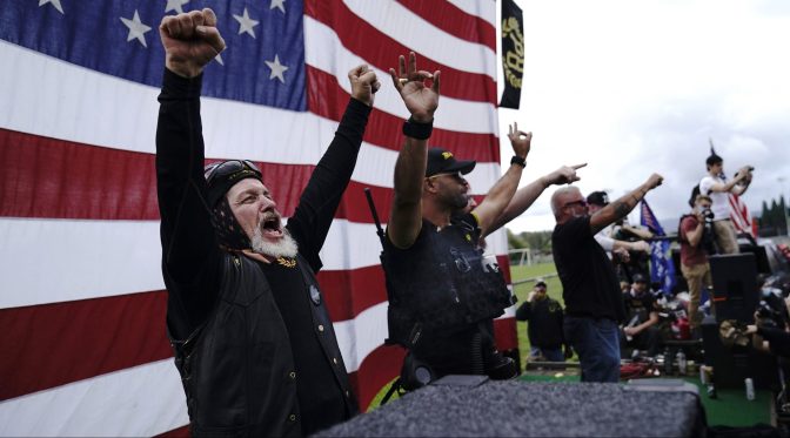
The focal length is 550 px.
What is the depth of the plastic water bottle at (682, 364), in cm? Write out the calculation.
Endpoints: (680, 350), (684, 374)
Actual span ≈ 29.4 cm
Span in pixels = √((684 - 680)² + (374 - 350)²) = 24 px
Distance from the camera = focal length × actual span / span in pixels = 550 × 29.4 / 24 = 673.8 cm
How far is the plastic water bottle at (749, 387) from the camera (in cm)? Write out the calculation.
Endpoints: (748, 377), (751, 401)
Actual span ≈ 23.2 cm
Span in pixels = √((751 - 748)² + (401 - 377)²) = 24 px
Distance from the camera = focal length × actual span / span in pixels = 550 × 23.2 / 24 = 531.7 cm
